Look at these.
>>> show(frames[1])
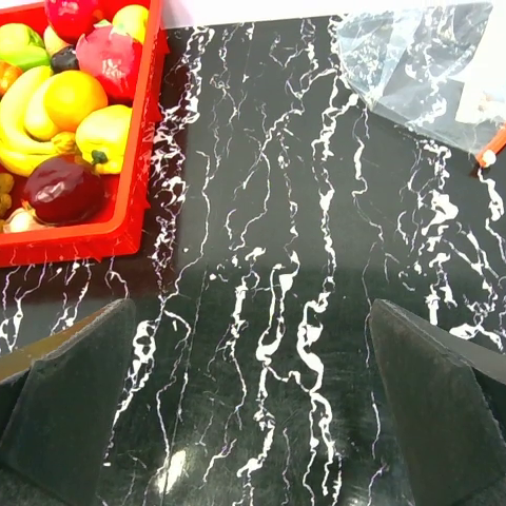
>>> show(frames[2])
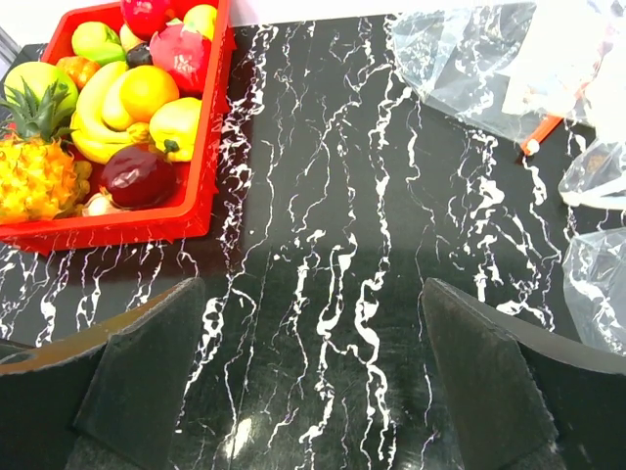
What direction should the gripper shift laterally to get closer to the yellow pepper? left
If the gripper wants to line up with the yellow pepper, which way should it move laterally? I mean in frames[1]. left
